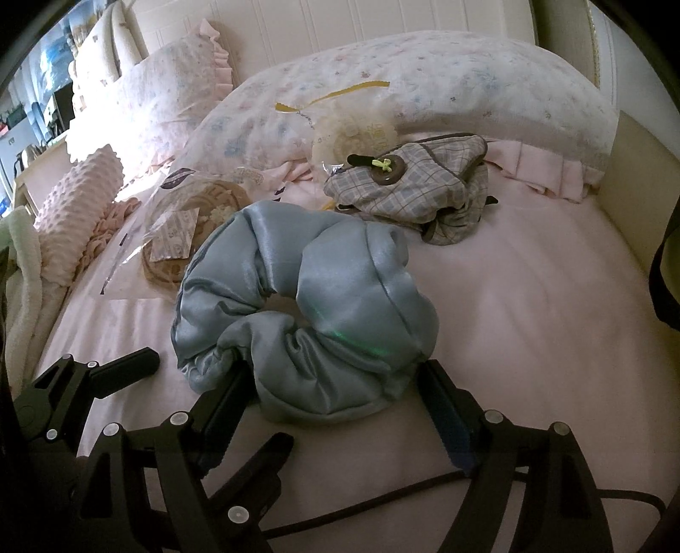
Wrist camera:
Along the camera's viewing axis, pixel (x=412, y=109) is 7.4 in out.
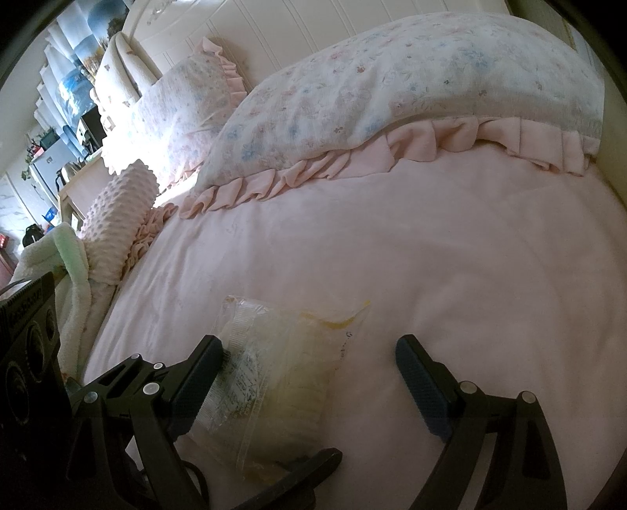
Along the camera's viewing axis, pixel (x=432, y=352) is 3.6 in out.
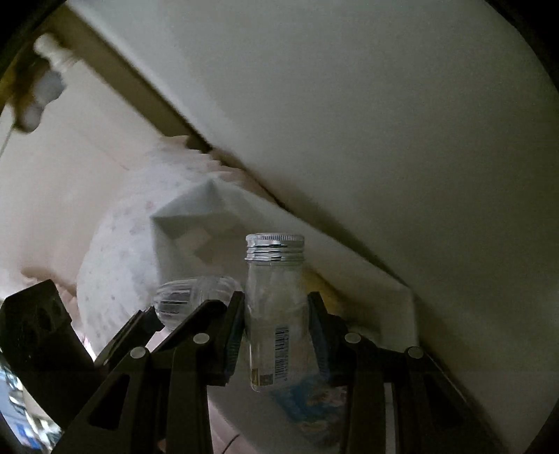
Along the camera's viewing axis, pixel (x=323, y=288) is 9.6 in out.
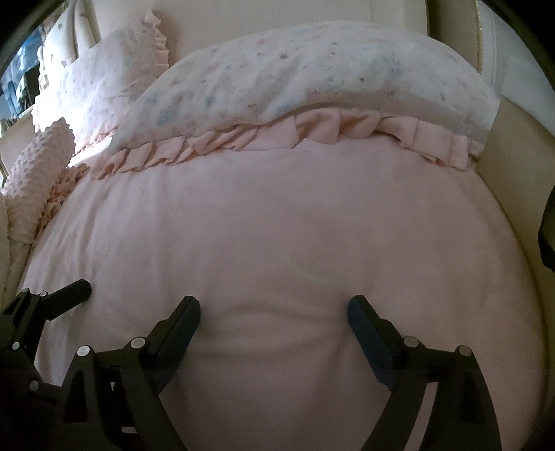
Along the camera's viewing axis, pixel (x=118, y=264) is 5.0 in out.
